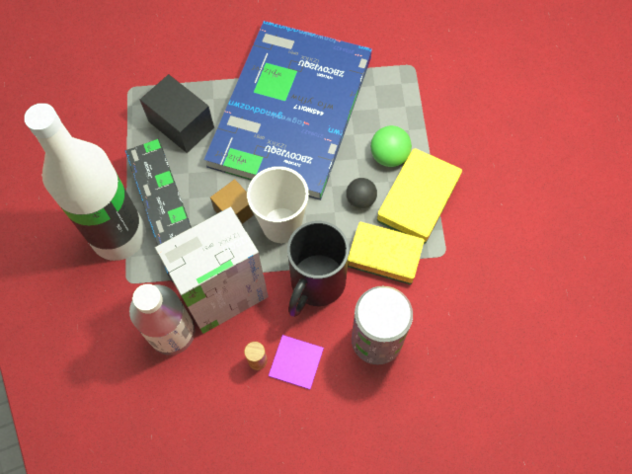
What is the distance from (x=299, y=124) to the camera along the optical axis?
3.417 feet

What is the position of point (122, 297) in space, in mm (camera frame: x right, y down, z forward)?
(-255, 80, 970)

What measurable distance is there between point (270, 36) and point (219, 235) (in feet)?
1.339

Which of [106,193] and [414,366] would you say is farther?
[414,366]

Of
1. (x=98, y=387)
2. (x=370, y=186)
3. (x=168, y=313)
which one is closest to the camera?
(x=168, y=313)

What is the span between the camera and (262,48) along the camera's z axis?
1.092 meters

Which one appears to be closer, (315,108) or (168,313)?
(168,313)

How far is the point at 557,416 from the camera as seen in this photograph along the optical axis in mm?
907

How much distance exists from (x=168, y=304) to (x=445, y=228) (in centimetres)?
39.3

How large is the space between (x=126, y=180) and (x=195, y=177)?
0.096 meters

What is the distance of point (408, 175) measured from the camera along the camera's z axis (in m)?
1.004

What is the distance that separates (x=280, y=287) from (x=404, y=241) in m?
0.174

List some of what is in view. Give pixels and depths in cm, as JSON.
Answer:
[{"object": "ball", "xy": [390, 146], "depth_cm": 99.3}, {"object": "cylinder", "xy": [256, 355], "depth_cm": 88.9}]

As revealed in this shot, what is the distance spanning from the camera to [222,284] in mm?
842

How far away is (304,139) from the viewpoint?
103.2 centimetres

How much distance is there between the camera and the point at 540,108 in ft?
3.533

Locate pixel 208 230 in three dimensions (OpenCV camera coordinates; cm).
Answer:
(-12.0, -0.7, 82.8)

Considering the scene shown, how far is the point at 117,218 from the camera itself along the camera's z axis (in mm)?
895
